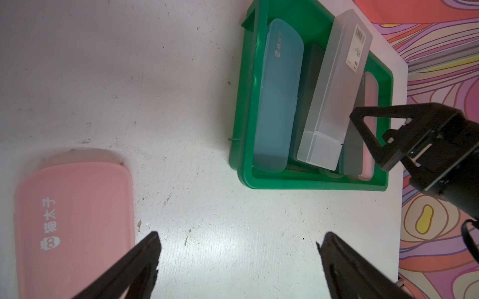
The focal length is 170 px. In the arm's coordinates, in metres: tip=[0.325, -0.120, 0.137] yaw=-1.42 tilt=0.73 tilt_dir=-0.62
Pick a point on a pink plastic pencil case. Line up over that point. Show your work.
Pink plastic pencil case: pixel (75, 231)
Where the gripper would land: (186, 195)
Offset right in the picture ≈ -0.094 m
Offset up in the picture ≈ -0.013 m
Picture right, in the arm's axes = (cos(yaw), sin(yaw)) = (cos(-1.42), sin(-1.42)) = (0.150, -0.989)
Picture up, in the arm's axes = (-sin(yaw), cos(yaw)) = (0.989, 0.150)
Move = offset right × picture right + offset up × picture up = -0.094 × (0.150, -0.989) + (-0.013) × (0.989, 0.150) = (-0.027, 0.091) m
Target = tip + move = (0.325, -0.120) + (-0.027, 0.091) = (0.298, -0.029) m
Distance to move = √((-0.027)² + 0.091²) = 0.095 m
Already lined up (within 0.02 m)? 0.095 ≥ 0.02, so no
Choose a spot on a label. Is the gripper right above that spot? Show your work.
Label: pixel (358, 40)
Where the gripper would land: (186, 195)
Offset right in the picture ≈ 0.242 m
Offset up in the picture ≈ 0.209 m
Picture right, in the arm's axes = (cos(yaw), sin(yaw)) = (cos(-1.42), sin(-1.42)) = (0.150, -0.989)
Picture up, in the arm's axes = (-sin(yaw), cos(yaw)) = (0.989, 0.150)
Move = offset right × picture right + offset up × picture up = 0.242 × (0.150, -0.989) + 0.209 × (0.989, 0.150) = (0.243, -0.208) m
Target = tip + move = (0.325, -0.120) + (0.243, -0.208) = (0.568, -0.328) m
Distance to move = √(0.243² + (-0.208)²) = 0.320 m
Lined up (within 0.02 m)? 0.320 ≥ 0.02, so no
